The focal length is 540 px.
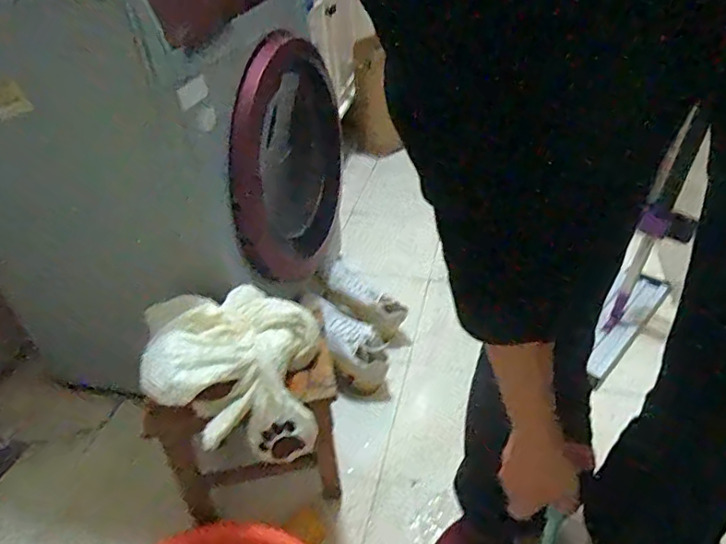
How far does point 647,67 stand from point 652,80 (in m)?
0.012

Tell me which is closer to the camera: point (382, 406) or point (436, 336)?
point (382, 406)

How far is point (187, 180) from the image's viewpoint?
3.023ft

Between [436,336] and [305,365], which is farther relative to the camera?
[436,336]

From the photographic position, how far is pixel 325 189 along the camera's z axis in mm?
1245

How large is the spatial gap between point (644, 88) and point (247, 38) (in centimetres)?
67.0

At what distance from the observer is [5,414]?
1222 millimetres

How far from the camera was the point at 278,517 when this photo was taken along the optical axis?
956mm

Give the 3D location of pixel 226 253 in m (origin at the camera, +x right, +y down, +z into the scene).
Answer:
(-0.256, -0.036, 1.010)

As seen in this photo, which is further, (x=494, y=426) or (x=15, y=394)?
(x=15, y=394)

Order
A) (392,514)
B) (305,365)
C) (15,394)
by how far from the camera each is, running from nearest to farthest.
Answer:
(305,365) < (392,514) < (15,394)

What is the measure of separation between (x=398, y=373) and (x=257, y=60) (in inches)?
28.58

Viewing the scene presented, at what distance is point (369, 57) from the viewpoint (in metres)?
1.957

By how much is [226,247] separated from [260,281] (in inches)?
4.22

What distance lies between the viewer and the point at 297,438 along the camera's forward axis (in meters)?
0.792

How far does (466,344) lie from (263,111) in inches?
28.56

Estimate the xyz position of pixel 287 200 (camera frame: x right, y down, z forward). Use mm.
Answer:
(-159, -151, 1135)

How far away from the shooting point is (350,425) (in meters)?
1.118

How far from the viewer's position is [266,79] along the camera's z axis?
93.6 cm

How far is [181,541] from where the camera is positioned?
0.865 metres

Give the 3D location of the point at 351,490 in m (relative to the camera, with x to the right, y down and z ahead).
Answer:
(-0.022, 0.406, 1.023)

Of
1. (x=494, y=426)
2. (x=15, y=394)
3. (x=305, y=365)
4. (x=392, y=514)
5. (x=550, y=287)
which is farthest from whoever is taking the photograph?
(x=15, y=394)

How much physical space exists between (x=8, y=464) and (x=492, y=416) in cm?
102.6
